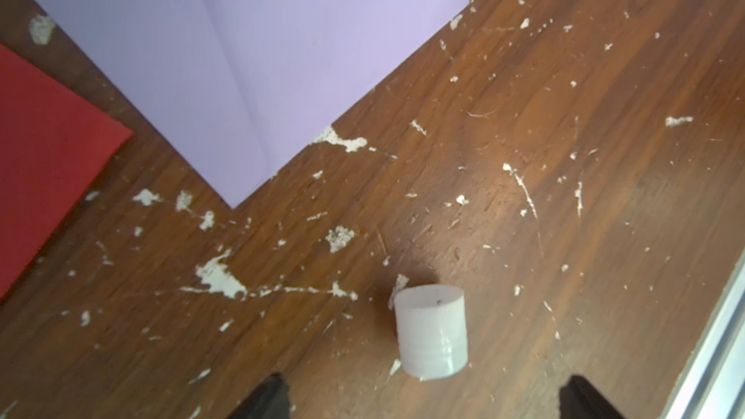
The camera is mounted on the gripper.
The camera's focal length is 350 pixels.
(1) Lateral offset direction of the red envelope near (17, 144) relative to the TCP: left or right?
[A] left [B] right
Solution: [A] left
(2) How far apart are the fingertips and the lavender envelope near (241, 43)?
[A] 0.193 m [B] 0.111 m
Solution: [B] 0.111 m
(3) Range to the red envelope near (17, 144)?
[A] 0.097 m [B] 0.140 m [C] 0.201 m
Solution: [A] 0.097 m
(4) Please tell me if, in the camera image, the end effector must shift up or down to be aimed at the red envelope near (17, 144).
[A] down [B] up
Solution: [B] up
